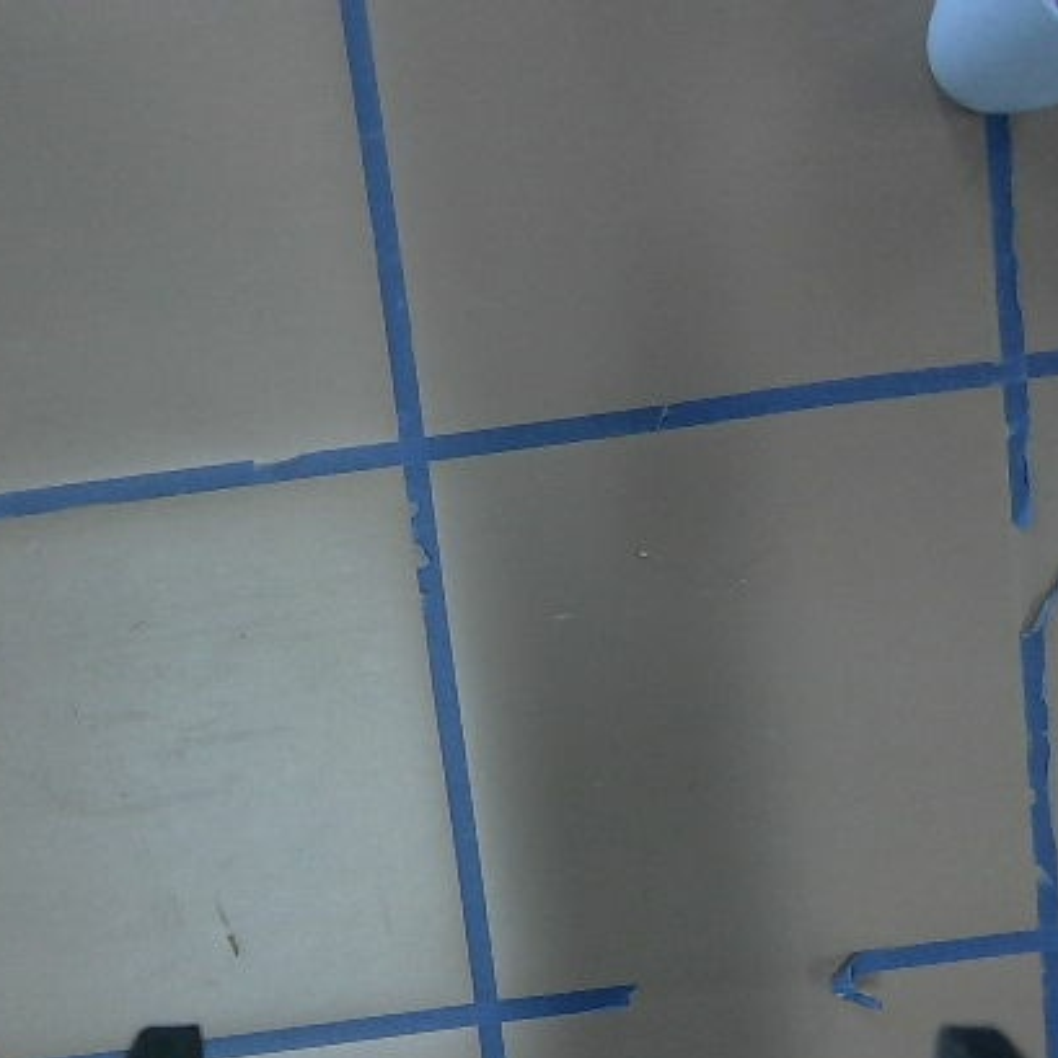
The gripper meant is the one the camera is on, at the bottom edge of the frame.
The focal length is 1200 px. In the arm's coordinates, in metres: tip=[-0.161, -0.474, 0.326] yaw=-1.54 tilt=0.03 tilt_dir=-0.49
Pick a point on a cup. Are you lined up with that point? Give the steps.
Cup: pixel (1017, 58)
Where the gripper would land: (493, 694)
Error right in the image ≈ 0.174 m
Error up in the image ≈ 0.220 m
Image right, in the arm's axes = (cos(yaw), sin(yaw)) = (cos(-1.54), sin(-1.54)) = (0.031, -1.000)
Image up, in the arm's axes = (-sin(yaw), cos(yaw)) = (1.000, 0.031)
Move = error right · image right + error up · image up = 0.174 · (0.031, -1.000) + 0.220 · (1.000, 0.031) = (0.225, -0.167) m
Target = tip + move = (-0.161, -0.474) + (0.225, -0.167) = (0.064, -0.641) m
Length of the move = √(0.225² + (-0.167)²) = 0.280 m
Lined up (within 0.02 m)? 0.280 ≥ 0.02, so no
